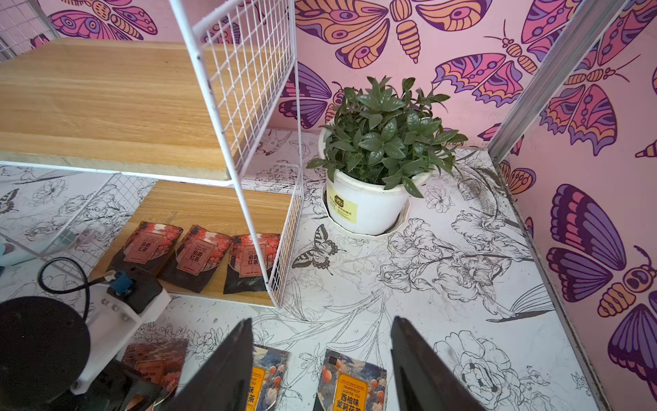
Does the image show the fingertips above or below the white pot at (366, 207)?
below
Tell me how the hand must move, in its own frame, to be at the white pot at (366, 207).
right by 60 mm / down by 67 mm / forward by 231 mm
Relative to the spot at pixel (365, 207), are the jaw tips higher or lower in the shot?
lower
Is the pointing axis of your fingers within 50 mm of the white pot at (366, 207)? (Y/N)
N
